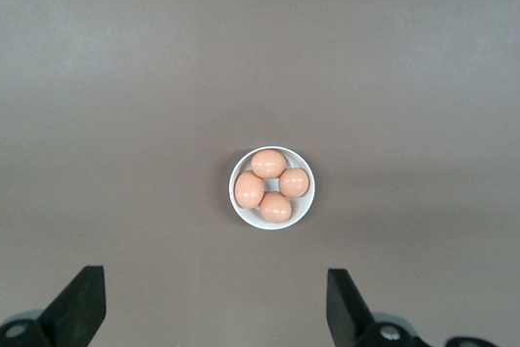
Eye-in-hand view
Along the camera's viewing axis, the orange-brown egg at (275, 208) is 537 millimeters out.
The breadth of the orange-brown egg at (275, 208) is about 45 millimeters.
